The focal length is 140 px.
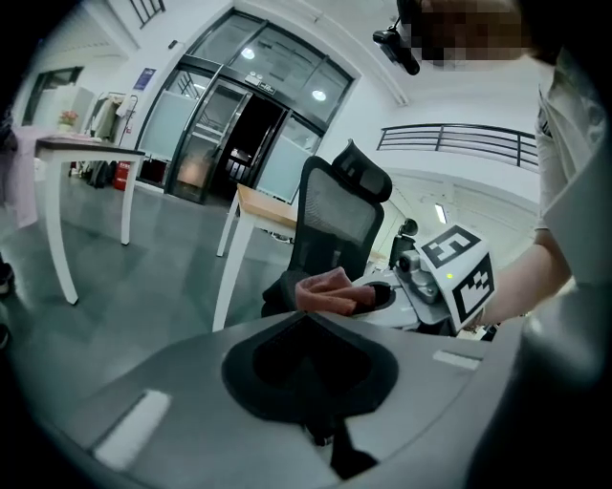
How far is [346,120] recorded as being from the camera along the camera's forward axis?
2.57m

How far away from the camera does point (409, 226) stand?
1.28 metres

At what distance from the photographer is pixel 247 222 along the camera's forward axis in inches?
18.38

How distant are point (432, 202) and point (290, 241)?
3955mm

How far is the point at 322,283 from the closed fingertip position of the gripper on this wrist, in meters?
0.05

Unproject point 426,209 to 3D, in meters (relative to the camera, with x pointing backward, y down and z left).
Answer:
(-3.819, -1.062, -3.851)

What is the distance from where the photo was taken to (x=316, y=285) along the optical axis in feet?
0.52

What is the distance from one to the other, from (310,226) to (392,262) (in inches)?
54.37

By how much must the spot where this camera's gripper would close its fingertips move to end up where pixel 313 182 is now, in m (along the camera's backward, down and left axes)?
(-0.360, -0.257, -0.017)

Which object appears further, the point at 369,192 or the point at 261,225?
the point at 369,192

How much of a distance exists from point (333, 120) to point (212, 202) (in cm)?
315.1

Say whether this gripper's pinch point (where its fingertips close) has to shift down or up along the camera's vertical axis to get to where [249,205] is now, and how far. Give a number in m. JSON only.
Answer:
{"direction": "up", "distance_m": 0.169}

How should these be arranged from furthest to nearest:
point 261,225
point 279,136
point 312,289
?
point 279,136 → point 261,225 → point 312,289

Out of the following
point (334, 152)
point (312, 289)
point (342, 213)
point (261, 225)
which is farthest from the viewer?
point (334, 152)

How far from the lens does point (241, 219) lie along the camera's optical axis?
1.508 feet

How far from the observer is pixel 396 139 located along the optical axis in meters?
2.67

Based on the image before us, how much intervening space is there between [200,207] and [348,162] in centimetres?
275.3

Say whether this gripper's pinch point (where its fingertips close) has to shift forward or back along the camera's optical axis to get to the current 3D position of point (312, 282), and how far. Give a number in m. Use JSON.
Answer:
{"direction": "forward", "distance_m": 0.055}

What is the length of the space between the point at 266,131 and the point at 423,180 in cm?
354.6

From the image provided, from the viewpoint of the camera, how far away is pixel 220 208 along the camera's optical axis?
2749 millimetres

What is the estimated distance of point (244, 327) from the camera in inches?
2.95

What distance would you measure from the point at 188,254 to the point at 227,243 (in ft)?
1.78

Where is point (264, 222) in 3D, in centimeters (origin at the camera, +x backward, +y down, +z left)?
(-49.1, -7.2, 14.4)

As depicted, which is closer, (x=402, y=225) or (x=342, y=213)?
(x=342, y=213)

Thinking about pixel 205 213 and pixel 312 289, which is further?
pixel 205 213

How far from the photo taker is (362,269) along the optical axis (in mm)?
718

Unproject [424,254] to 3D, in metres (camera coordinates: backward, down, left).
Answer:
(-0.133, 0.013, -0.130)
